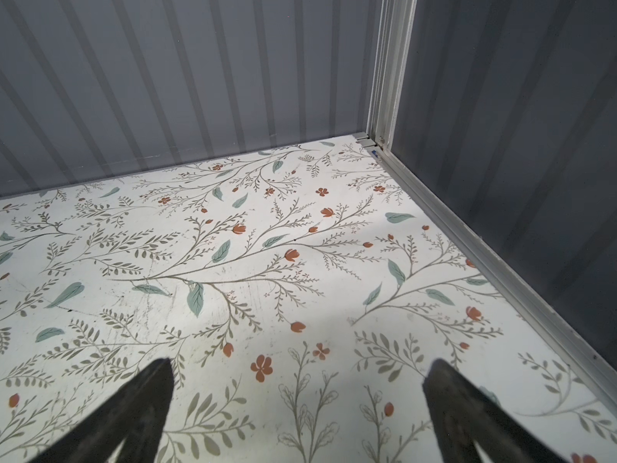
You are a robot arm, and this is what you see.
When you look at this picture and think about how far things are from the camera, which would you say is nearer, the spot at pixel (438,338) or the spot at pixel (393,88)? The spot at pixel (438,338).
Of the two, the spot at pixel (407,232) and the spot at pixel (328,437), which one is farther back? The spot at pixel (407,232).
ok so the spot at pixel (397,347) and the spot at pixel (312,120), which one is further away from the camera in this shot The spot at pixel (312,120).
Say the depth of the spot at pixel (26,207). 13.5 inches.
